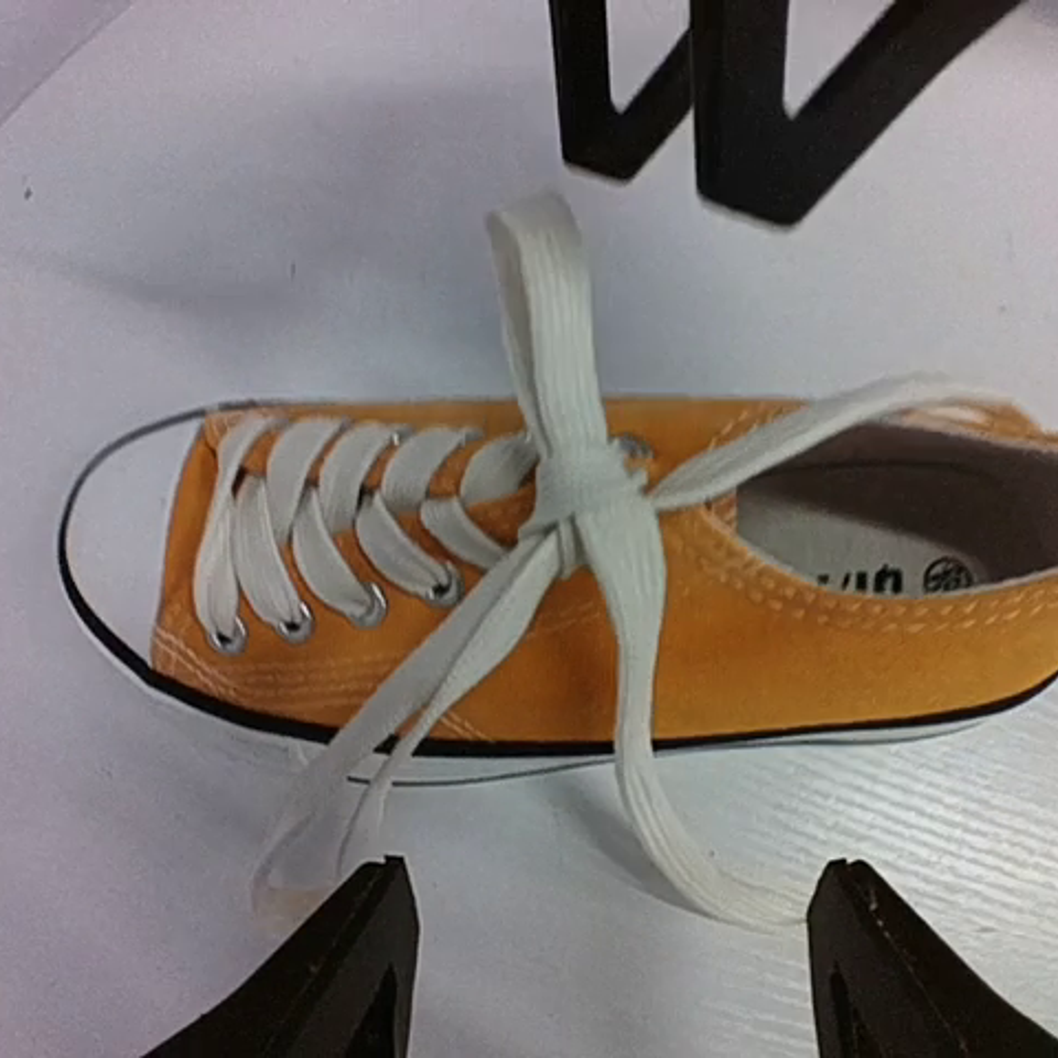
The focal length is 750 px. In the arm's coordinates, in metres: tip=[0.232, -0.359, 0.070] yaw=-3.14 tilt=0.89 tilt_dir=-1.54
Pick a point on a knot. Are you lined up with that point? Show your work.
Knot: pixel (580, 479)
Spot straight below the gripper: (633, 879)
Offset right in the image ≈ -0.006 m
Offset up in the image ≈ 0.058 m
Image right, in the arm's axes = (cos(yaw), sin(yaw)) = (cos(-3.14), sin(-3.14)) = (-1.000, -0.002)
Image up, in the arm's axes = (-sin(yaw), cos(yaw)) = (0.002, -1.000)
Move = offset right × image right + offset up × image up = -0.006 × (-1.000, -0.002) + 0.058 × (0.002, -1.000) = (0.006, -0.058) m
New position = tip + move = (0.232, -0.359) + (0.006, -0.058) = (0.238, -0.417) m
Distance to move = √(0.006² + (-0.058)²) = 0.058 m
Lined up (within 0.02 m)? 0.058 ≥ 0.02, so no
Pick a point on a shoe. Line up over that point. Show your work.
Shoe: pixel (761, 611)
Spot straight below the gripper: (633, 879)
Offset right in the image ≈ 0.024 m
Offset up in the image ≈ 0.047 m
Image right, in the arm's axes = (cos(yaw), sin(yaw)) = (cos(-3.14), sin(-3.14)) = (-1.000, -0.002)
Image up, in the arm's axes = (-sin(yaw), cos(yaw)) = (0.002, -1.000)
Move = offset right × image right + offset up × image up = 0.024 × (-1.000, -0.002) + 0.047 × (0.002, -1.000) = (-0.024, -0.047) m
New position = tip + move = (0.232, -0.359) + (-0.024, -0.047) = (0.208, -0.406) m
Distance to move = √((-0.024)² + (-0.047)²) = 0.053 m
Already lined up (within 0.02 m)? 0.053 ≥ 0.02, so no
